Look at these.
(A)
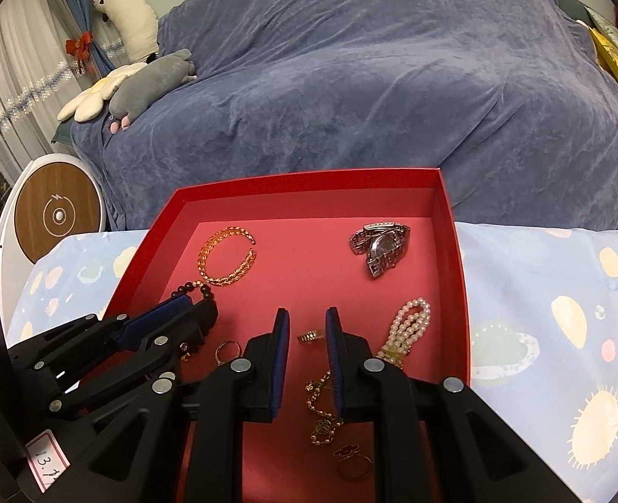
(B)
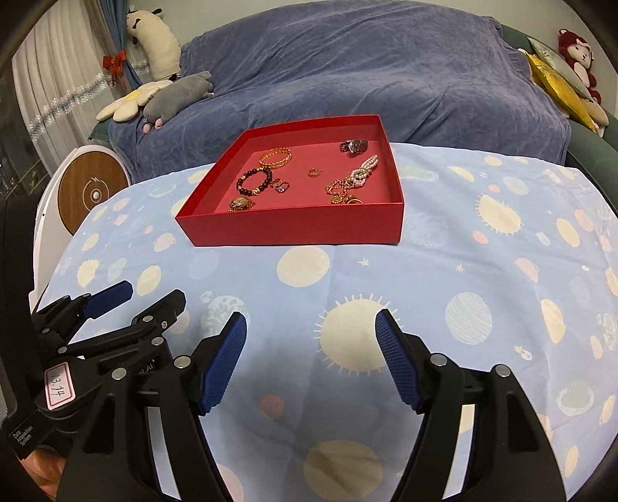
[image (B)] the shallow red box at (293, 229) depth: 23cm.
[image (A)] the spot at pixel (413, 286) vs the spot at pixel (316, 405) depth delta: 3cm.
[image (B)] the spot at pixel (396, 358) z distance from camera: 9cm.
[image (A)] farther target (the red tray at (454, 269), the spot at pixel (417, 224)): The spot at pixel (417, 224).
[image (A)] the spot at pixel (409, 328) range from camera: 14cm.
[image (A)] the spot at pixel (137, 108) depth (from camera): 74cm.
